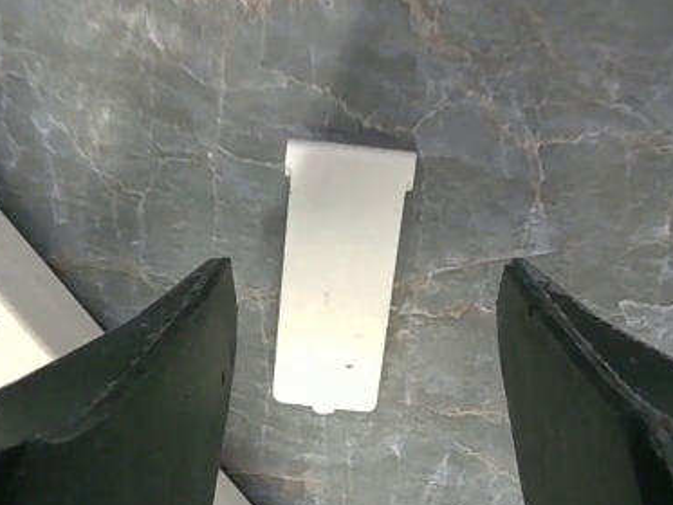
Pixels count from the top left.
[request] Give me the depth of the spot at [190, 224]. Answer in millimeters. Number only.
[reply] 170
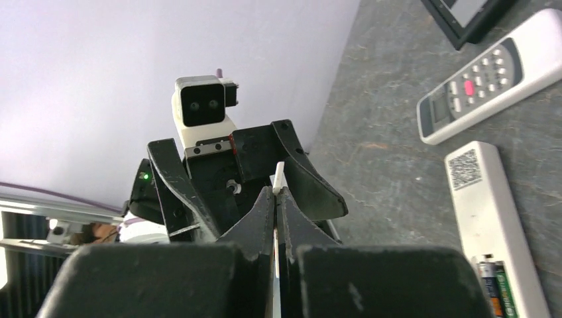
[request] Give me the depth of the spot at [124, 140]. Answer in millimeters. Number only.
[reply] 708
